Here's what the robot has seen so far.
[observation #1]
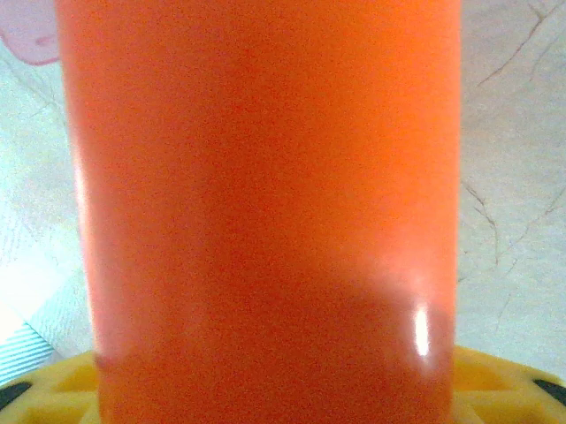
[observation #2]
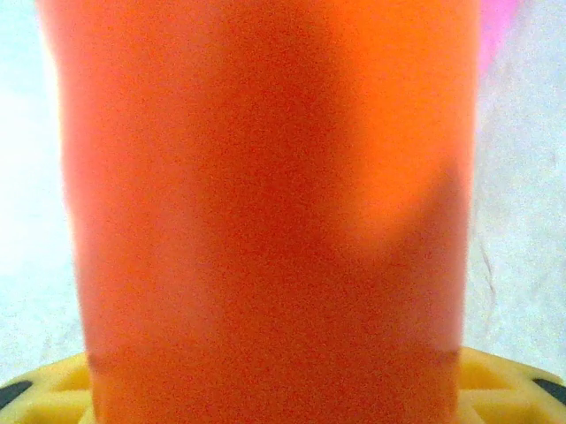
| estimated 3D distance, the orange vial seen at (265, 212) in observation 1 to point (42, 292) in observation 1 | 0.40 metres |
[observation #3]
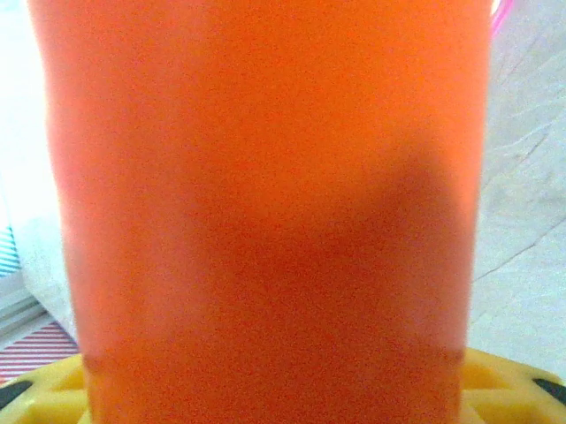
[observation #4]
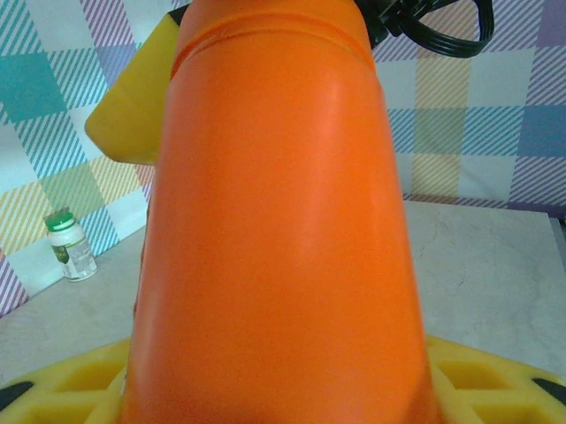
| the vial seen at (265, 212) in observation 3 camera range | 0.05 metres |
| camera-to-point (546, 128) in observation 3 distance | 0.11 metres |
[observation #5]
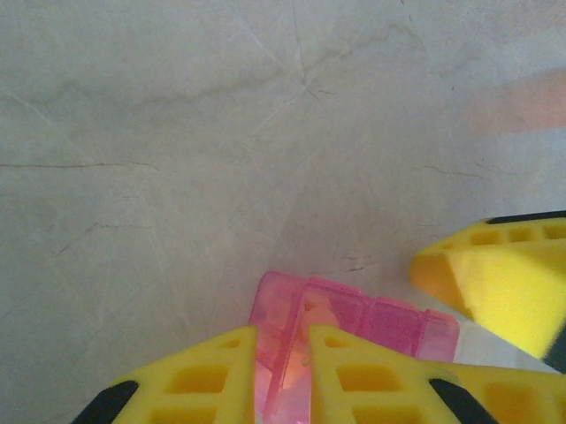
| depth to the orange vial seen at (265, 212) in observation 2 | 0.05 metres |
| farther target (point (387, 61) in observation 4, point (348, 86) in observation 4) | Point (387, 61) in observation 4 |
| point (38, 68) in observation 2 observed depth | 0.29 metres |
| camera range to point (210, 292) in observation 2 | 0.05 metres |
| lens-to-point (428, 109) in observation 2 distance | 0.05 metres |
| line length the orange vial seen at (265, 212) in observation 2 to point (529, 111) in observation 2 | 0.14 metres |
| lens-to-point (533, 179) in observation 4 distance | 0.61 metres |
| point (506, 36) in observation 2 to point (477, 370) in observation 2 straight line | 0.13 metres |
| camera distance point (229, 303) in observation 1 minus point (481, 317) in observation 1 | -0.09 metres |
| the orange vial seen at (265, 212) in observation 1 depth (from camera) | 0.04 metres |
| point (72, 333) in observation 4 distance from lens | 0.46 metres |
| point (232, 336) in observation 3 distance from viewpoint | 0.05 metres |
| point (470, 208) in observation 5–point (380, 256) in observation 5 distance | 0.08 metres |
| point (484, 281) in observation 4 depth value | 0.45 metres |
